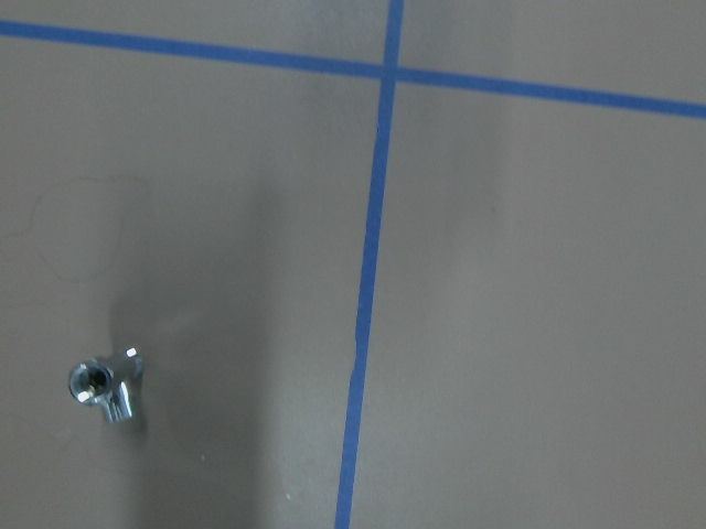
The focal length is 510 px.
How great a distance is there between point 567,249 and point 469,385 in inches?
4.64

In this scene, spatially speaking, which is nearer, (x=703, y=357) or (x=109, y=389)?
(x=109, y=389)

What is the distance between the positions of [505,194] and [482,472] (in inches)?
7.72

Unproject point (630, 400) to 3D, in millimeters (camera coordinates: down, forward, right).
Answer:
(98, 362, 197)

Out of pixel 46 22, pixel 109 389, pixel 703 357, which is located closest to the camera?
pixel 109 389

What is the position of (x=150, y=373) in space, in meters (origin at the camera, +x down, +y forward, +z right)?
(0.075, 0.347, -0.138)

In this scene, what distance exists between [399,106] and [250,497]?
28.9 cm

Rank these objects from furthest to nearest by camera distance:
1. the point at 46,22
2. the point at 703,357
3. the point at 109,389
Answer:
1. the point at 703,357
2. the point at 46,22
3. the point at 109,389

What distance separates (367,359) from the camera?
353 millimetres

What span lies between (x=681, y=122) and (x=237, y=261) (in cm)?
32.7

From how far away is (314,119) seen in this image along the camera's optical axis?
349 mm

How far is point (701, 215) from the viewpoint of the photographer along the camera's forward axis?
362 mm

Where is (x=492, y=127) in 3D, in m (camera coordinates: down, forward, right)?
(-0.094, 0.354, 0.097)

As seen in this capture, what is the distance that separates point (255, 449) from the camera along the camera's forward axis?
1.150 ft

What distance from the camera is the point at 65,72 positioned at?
341mm

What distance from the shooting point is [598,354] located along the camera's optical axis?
1.182 ft

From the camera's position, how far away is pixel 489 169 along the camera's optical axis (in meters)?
0.355

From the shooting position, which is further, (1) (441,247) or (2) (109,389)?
(1) (441,247)

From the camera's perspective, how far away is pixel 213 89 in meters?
0.346

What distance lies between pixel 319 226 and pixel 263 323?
0.253 feet

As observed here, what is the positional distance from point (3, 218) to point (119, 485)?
0.647 ft

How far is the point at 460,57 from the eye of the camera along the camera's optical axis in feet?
1.156
